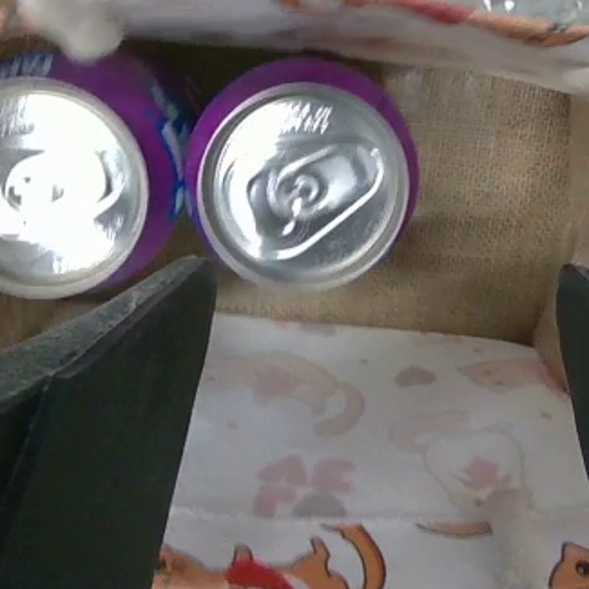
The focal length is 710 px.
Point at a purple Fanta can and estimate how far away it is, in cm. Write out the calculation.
Position in the image: (53, 171)
Opposite edges: (57, 55), (57, 298)
Span in the image = 298 - 55 = 243 px
True span ~ 6.2 cm
Distance = focal length * true span / span in the image = 710 * 6.2 / 243 = 18.1 cm
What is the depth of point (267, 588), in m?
0.17
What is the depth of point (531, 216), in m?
0.31
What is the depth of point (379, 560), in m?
0.18
